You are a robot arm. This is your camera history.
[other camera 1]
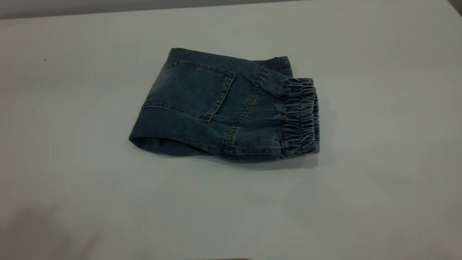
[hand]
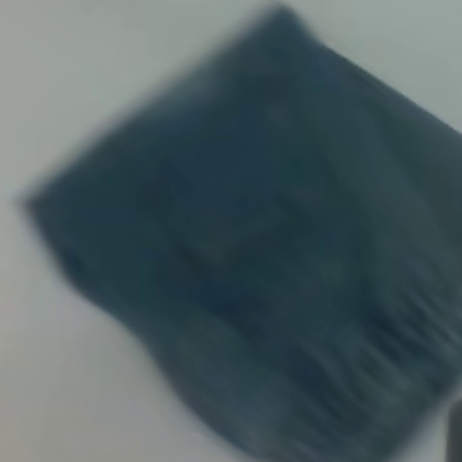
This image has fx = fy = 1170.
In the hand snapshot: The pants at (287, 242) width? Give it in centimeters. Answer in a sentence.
For the pants at (287, 242), the width is 26 centimetres.
